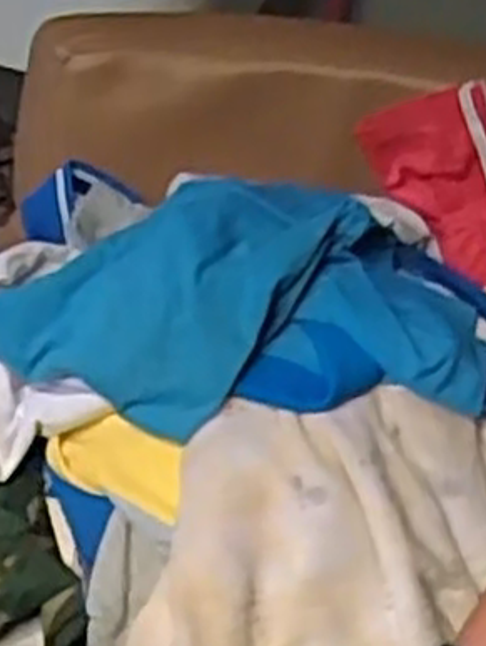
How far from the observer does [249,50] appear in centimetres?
99.9

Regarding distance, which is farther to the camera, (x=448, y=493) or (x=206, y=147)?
(x=206, y=147)

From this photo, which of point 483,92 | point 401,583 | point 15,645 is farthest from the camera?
point 483,92

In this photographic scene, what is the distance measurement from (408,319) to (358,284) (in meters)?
0.05

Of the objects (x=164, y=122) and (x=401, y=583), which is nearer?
(x=401, y=583)

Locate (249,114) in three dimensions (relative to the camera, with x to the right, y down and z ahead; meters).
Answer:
(0.006, -0.181, 1.037)

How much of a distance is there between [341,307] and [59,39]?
1.093ft

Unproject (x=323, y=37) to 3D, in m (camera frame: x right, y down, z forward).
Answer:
(0.068, -0.243, 1.020)

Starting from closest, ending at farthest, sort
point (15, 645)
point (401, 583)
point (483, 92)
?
point (401, 583)
point (15, 645)
point (483, 92)

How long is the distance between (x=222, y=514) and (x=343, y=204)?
0.26 meters

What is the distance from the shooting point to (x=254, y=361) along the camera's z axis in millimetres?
855

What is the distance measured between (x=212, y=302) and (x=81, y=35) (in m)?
0.28

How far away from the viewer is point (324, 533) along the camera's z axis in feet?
2.59

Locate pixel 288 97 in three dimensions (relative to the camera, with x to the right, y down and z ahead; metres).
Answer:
(0.039, -0.194, 1.029)

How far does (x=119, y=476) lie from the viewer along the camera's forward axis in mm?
864

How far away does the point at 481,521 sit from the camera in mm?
813

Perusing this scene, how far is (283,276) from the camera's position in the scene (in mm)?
859

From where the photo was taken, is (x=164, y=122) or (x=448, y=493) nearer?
(x=448, y=493)

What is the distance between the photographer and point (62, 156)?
103.8cm

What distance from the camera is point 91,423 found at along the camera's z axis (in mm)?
895

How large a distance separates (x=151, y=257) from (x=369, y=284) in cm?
16.4

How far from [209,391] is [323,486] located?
0.358ft

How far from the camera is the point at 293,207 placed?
937mm
